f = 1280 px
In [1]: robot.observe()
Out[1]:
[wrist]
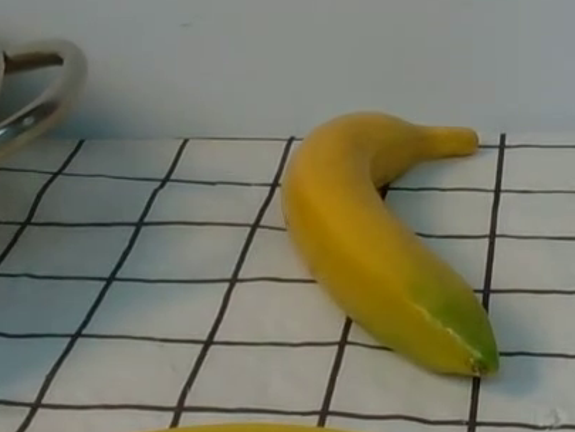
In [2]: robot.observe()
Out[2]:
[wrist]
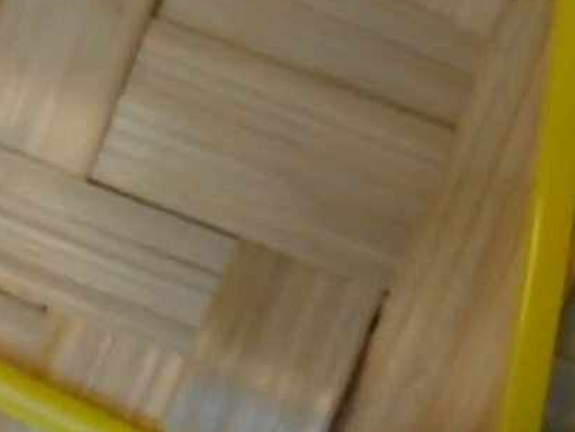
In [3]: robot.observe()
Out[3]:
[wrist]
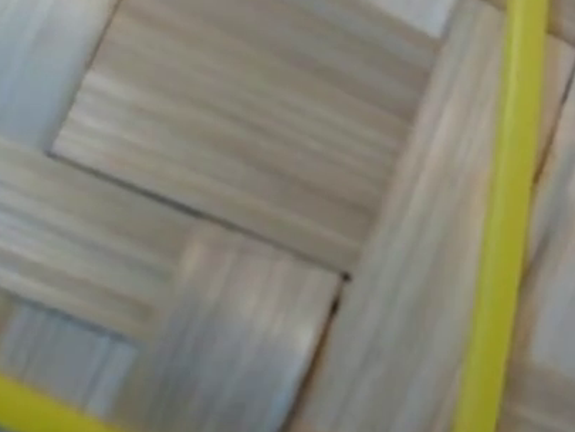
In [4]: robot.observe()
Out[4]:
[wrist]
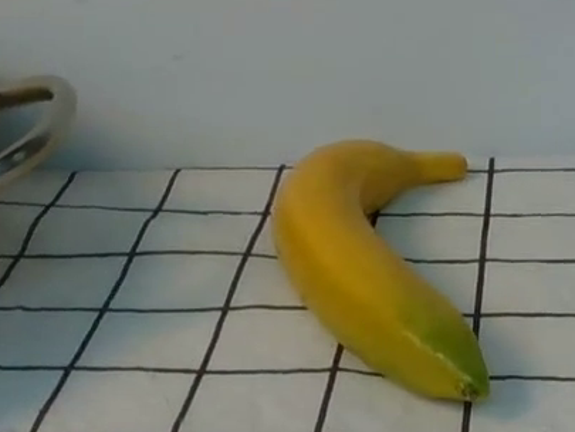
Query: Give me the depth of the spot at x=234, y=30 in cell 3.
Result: 130 mm
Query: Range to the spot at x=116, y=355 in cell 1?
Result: 468 mm
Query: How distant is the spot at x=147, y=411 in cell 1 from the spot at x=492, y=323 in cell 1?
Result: 126 mm
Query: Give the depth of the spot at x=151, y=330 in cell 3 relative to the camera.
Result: 129 mm
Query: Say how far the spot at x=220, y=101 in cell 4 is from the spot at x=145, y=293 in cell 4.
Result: 119 mm
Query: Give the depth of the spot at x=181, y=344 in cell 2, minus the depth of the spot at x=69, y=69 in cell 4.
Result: -485 mm
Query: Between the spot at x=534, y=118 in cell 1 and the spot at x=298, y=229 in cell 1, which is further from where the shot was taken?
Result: the spot at x=534, y=118 in cell 1
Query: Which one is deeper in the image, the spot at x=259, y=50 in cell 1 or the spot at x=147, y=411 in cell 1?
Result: the spot at x=259, y=50 in cell 1
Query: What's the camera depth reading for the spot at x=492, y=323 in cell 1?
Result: 460 mm
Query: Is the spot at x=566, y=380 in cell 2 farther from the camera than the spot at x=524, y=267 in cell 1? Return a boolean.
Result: false
